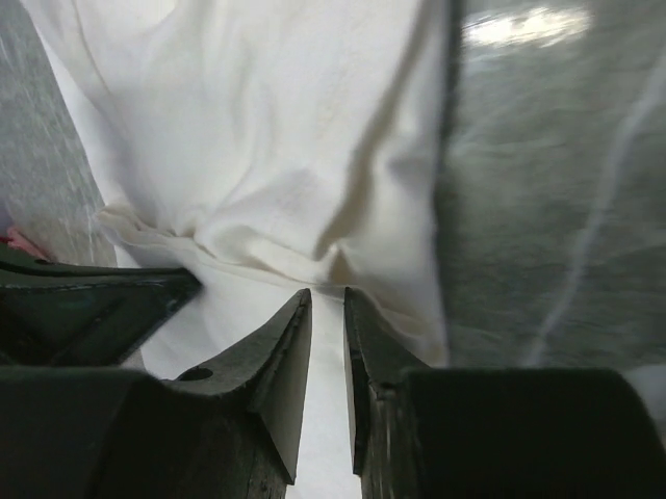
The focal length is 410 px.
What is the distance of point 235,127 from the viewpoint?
14.8cm

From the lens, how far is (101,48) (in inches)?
7.43

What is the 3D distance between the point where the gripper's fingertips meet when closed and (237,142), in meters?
0.066

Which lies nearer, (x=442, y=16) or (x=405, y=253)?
(x=442, y=16)

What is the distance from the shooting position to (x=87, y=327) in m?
0.204

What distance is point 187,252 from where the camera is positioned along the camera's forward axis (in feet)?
0.680

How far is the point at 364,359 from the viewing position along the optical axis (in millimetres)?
84

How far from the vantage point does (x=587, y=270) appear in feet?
0.324

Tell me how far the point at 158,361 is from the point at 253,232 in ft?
0.729

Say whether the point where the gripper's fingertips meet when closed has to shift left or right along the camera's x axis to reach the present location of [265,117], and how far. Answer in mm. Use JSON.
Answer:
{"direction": "left", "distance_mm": 20}

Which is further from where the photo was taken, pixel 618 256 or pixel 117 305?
pixel 117 305

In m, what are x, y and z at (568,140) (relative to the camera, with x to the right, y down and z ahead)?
(0.050, -0.024, 0.090)

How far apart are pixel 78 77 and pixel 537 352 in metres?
0.246

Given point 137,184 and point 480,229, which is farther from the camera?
point 137,184

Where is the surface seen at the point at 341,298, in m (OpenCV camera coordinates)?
(0.000, 0.019, 0.149)

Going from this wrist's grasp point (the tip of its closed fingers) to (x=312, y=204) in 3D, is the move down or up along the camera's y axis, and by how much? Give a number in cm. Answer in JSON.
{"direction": "up", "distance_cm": 3.2}

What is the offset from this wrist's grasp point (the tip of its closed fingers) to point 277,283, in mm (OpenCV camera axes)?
(-21, -4, 20)

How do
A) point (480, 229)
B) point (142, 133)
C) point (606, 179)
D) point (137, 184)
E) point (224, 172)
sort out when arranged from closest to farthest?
point (606, 179) < point (480, 229) < point (224, 172) < point (142, 133) < point (137, 184)

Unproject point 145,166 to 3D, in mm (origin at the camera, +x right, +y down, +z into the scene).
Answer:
(-99, -41, 206)

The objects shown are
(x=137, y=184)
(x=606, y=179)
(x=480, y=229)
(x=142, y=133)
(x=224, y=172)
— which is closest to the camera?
(x=606, y=179)

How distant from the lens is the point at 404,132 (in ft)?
0.350

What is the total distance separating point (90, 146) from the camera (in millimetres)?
240

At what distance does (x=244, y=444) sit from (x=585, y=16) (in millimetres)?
97

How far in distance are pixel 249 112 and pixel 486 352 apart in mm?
112

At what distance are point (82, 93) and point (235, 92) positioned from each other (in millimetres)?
132

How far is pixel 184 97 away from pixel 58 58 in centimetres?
11.2

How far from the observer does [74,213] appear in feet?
1.191
